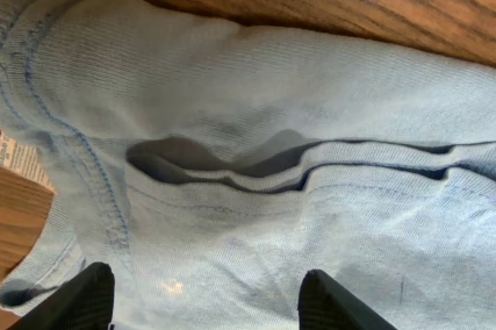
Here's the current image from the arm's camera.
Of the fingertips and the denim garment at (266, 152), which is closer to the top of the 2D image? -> the denim garment at (266, 152)
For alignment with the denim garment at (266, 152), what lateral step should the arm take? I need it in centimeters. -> 2.0cm to the right
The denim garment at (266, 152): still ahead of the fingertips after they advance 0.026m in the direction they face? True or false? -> true
